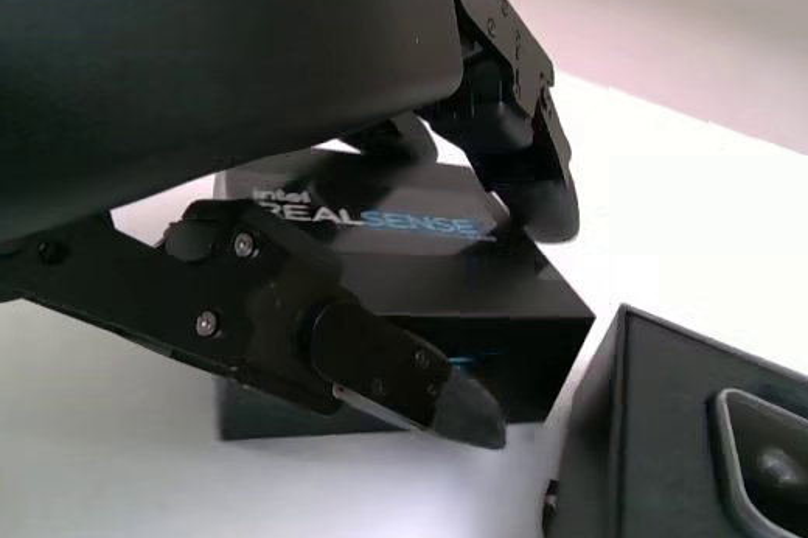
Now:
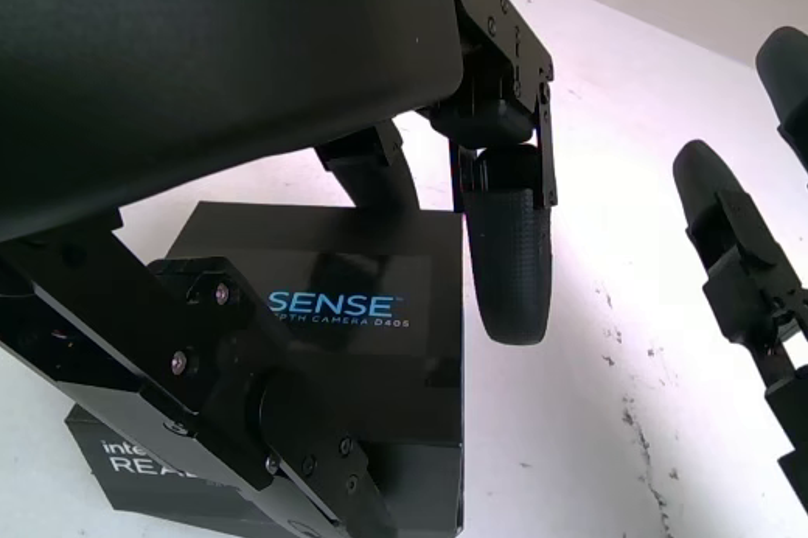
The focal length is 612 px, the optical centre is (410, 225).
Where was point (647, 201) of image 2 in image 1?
out of view
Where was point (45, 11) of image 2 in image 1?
on the gripper
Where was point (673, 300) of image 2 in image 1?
out of view
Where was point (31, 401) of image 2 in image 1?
[373, 484]
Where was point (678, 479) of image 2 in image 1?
out of view
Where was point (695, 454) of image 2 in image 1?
out of view
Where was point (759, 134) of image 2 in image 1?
out of view
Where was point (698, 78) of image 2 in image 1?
out of view
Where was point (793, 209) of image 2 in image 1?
out of view
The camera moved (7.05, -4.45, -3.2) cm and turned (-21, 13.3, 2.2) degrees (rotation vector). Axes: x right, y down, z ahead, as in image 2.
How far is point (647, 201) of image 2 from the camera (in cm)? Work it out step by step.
Same point in image 1: out of view, so can't triangulate
Depth by eye ~ 37.1 cm
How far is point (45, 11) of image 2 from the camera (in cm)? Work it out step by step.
Same point in image 1: it moves with the camera, so can't triangulate
Depth by eye ~ 4.6 cm
